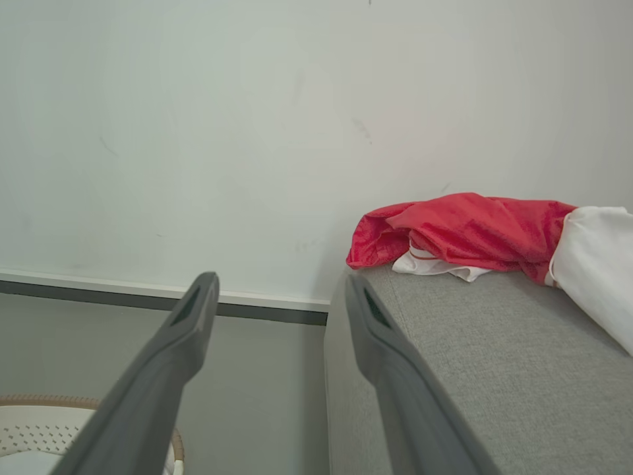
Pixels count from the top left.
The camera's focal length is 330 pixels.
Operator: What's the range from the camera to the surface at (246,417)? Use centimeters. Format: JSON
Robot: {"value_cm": 51.8}
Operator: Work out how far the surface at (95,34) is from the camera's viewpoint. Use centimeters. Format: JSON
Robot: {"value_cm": 44.6}
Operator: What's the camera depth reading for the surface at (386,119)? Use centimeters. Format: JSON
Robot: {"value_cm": 52.3}
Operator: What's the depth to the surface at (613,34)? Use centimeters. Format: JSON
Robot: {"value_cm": 47.1}
